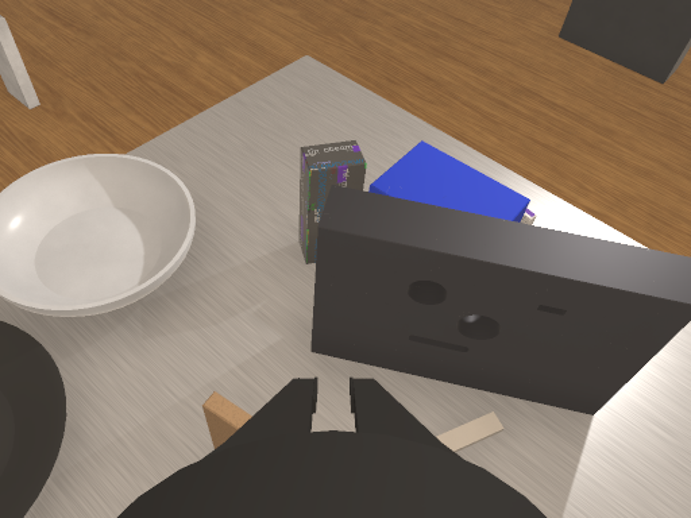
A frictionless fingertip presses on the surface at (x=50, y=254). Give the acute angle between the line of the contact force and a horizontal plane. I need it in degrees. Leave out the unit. 90
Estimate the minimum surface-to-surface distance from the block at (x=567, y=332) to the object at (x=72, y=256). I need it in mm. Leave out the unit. 99
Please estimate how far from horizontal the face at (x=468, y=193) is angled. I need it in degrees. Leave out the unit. 0
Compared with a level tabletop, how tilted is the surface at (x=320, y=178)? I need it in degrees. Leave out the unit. 90
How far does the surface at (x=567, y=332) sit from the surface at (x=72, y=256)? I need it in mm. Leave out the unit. 343
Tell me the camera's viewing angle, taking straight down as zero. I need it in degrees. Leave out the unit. 39
